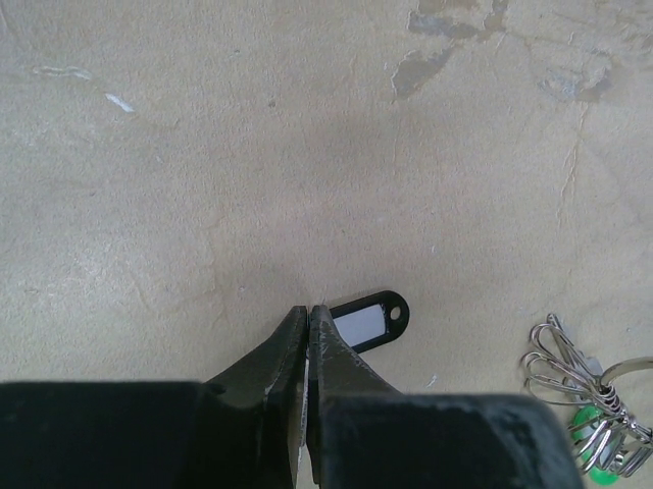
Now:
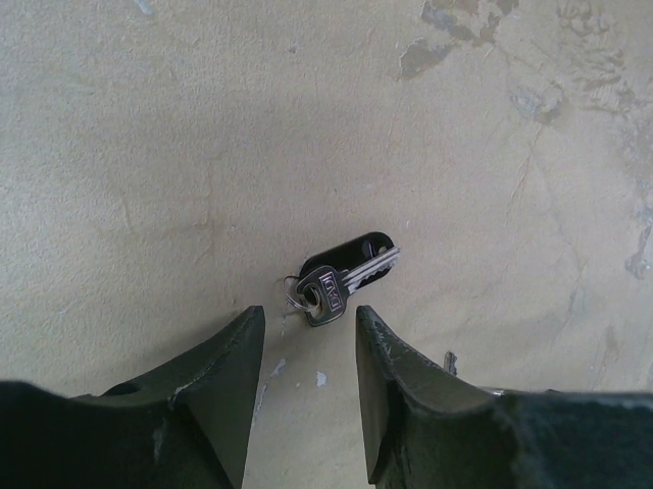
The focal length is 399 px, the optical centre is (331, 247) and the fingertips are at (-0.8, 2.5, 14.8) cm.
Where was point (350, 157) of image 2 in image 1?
[353, 194]
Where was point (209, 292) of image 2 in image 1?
[229, 354]
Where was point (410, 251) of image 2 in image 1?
[442, 277]
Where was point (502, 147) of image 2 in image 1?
[538, 141]
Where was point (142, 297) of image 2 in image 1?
[167, 368]
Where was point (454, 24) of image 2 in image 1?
[450, 25]
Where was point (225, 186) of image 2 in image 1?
[228, 251]
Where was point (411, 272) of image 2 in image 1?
[447, 299]
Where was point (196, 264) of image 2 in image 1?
[212, 329]
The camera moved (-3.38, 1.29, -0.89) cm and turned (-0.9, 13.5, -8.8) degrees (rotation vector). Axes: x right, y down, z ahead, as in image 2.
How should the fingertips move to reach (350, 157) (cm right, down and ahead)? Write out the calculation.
Match in image 1: (353, 194)
Lens distortion: small
Corrected for the turn = (353, 194) rotated by (0.9, -13.5, 8.8) degrees = (267, 184)
Disparity in x = 267 - 350 = -83 px
Pixels from centre = 267 - 331 = -64 px
Depth = (focal length * move right - pixels from centre * move ahead) / disparity = (399 * (-3.38) - (-64) * (-0.89)) / (-83) = (-1348.62 - 56.96) / (-83) = -1405.58 / (-83) = 16.9 cm
Right of the camera = (x - centre x) * depth / focal length = (350 - 331) * 16.9 / 399 = 0.8 cm
Down from the camera = (y - centre y) * depth / focal length = (157 - 247) * 16.9 / 399 = -3.8 cm
From the fingertips = (right, down, depth) - fingertips = (0.8, -3.8, 16.9) - (-0.8, 2.5, 14.8) = (1.6, -6.3, 2.1) cm
Between the fingers? no
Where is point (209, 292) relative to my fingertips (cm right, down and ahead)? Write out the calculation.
Match in image 1: (229, 354)
Lens distortion: small
Corrected for the turn = (229, 354) rotated by (0.9, -13.5, 8.8) degrees = (104, 332)
Disparity in x = 104 - 209 = -105 px
Pixels from centre = 104 - 331 = -227 px
Depth = (focal length * move right - pixels from centre * move ahead) / disparity = (399 * (-3.38) - (-227) * (-0.89)) / (-105) = (-1348.62 - 202.03) / (-105) = -1550.65 / (-105) = 14.8 cm
Right of the camera = (x - centre x) * depth / focal length = (209 - 331) * 14.8 / 399 = -4.5 cm
Down from the camera = (y - centre y) * depth / focal length = (292 - 247) * 14.8 / 399 = 1.7 cm
From the fingertips = (right, down, depth) - fingertips = (-4.5, 1.7, 14.8) - (-0.8, 2.5, 14.8) = (-3.7, -0.8, 0.0) cm
Between the fingers? maybe
